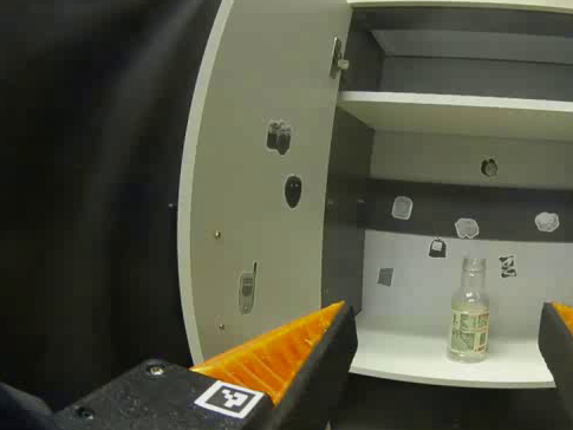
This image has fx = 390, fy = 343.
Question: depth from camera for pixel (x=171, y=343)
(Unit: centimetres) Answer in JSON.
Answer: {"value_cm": 84.7}

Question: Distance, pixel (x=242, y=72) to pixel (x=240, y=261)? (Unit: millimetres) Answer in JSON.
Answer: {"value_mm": 191}

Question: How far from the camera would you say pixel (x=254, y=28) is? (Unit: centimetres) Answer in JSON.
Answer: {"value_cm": 31.1}

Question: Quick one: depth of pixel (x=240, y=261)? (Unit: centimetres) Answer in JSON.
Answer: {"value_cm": 35.7}

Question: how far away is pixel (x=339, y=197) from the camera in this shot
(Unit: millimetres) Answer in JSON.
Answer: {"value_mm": 609}

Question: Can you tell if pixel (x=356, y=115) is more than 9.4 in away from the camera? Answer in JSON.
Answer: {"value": true}

